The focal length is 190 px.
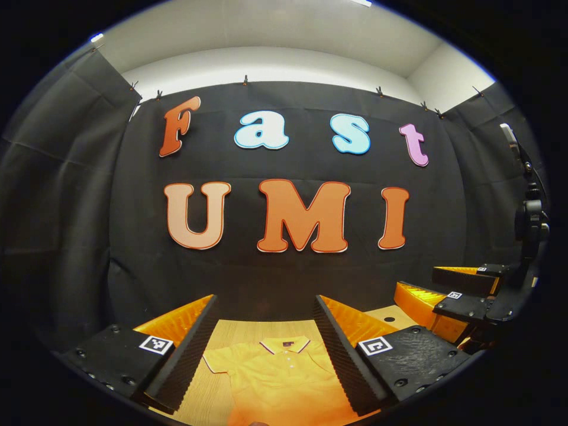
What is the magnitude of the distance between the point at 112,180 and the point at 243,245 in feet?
2.836

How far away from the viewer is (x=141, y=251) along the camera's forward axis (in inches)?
26.97

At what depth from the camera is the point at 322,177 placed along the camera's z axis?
77.2 cm

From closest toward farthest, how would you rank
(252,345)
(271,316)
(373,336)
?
1. (373,336)
2. (252,345)
3. (271,316)

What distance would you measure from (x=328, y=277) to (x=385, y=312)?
0.390 m

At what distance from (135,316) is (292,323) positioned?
0.804 meters

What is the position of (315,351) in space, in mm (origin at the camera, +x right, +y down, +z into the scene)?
(123, 537, 482)

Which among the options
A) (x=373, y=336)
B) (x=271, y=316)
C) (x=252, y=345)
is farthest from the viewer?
(x=271, y=316)

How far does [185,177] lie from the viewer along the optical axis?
0.754 metres

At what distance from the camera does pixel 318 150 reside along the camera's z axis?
0.798 meters

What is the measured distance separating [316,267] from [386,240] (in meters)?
0.330

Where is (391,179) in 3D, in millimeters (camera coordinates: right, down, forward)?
(503, -176, 770)

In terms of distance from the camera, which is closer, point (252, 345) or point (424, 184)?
point (252, 345)

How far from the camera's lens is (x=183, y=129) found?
79.7 cm

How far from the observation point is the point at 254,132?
80.4 centimetres

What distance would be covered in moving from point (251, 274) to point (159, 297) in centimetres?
48.0

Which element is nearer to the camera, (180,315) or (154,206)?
(180,315)

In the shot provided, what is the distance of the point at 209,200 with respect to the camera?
720 millimetres

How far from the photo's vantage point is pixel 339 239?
0.732 m

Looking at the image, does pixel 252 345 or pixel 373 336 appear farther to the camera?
pixel 252 345

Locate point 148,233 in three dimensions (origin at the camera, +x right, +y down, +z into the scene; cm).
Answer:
(-61.6, 10.5, 70.3)

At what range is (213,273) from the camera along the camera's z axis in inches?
27.57

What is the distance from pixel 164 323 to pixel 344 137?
0.931m
